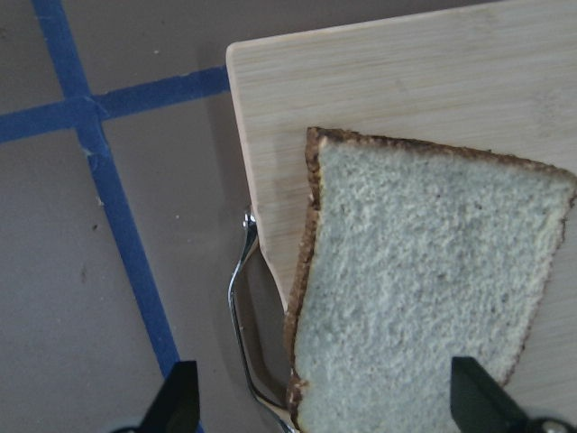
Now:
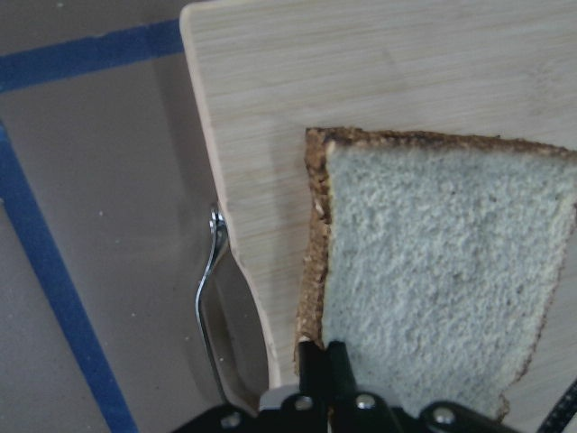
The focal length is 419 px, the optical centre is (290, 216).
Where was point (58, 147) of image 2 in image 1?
[147, 162]
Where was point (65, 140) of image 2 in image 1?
[153, 157]
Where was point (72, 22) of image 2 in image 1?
[164, 64]
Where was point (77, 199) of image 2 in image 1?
[159, 205]
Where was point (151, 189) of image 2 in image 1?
[218, 198]
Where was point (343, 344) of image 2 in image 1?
moved
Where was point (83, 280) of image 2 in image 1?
[160, 271]
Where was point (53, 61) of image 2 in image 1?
[148, 95]
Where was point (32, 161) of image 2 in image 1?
[128, 173]
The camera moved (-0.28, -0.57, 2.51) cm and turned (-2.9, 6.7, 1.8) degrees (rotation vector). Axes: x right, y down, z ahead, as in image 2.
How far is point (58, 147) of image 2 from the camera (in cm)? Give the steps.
In image 1: (147, 162)
Lens distortion: small
Corrected for the turn = (147, 162) rotated by (2.9, -6.7, -1.8) degrees = (86, 143)
Shift in x = 86 - 58 = 28 px
Pixels from centre = 86 - 290 = -204 px
Depth = (focal length * move right - pixels from centre * move ahead) / shift = (419 * (-0.28) - (-204) * 2.51) / 28 = (-117.32 - (-512.04)) / 28 = 394.72 / 28 = 14.1 cm
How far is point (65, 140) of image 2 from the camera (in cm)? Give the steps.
In image 1: (153, 157)
Lens distortion: small
Corrected for the turn = (153, 157) rotated by (2.9, -6.7, -1.8) degrees = (93, 137)
Shift in x = 93 - 65 = 28 px
Pixels from centre = 93 - 290 = -197 px
Depth = (focal length * move right - pixels from centre * move ahead) / shift = (419 * (-0.28) - (-197) * 2.51) / 28 = (-117.32 - (-494.47)) / 28 = 377.15 / 28 = 13.5 cm
